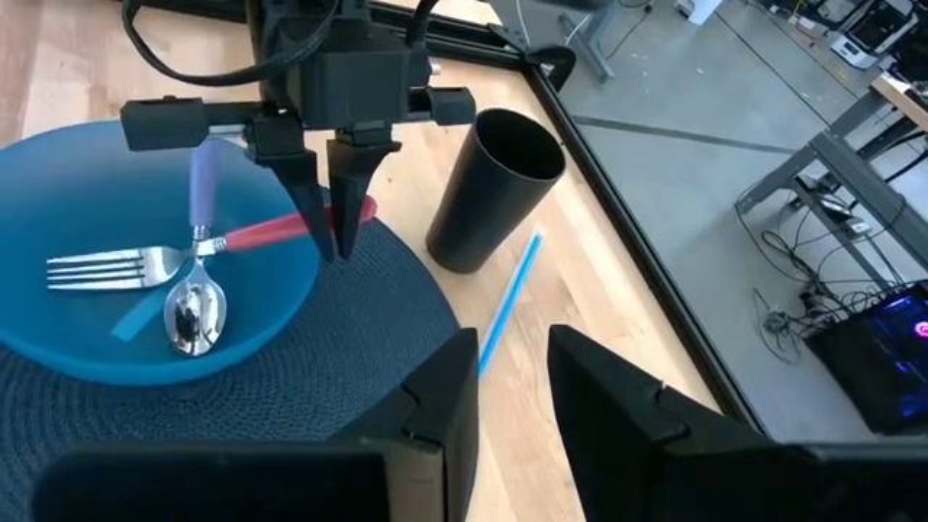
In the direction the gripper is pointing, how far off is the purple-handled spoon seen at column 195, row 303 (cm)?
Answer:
16.2 cm
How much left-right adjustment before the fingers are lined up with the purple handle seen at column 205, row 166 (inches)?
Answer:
Left 7.0 in
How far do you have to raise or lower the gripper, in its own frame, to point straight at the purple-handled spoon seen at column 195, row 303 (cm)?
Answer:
Down 6.7 cm
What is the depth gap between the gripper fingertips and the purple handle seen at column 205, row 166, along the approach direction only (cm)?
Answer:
20.4 cm
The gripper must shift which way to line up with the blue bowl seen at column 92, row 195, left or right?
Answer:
Left
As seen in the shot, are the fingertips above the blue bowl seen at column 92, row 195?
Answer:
No
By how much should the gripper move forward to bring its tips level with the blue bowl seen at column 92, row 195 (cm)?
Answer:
18.4 cm
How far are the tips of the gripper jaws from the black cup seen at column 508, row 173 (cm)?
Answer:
22.4 cm
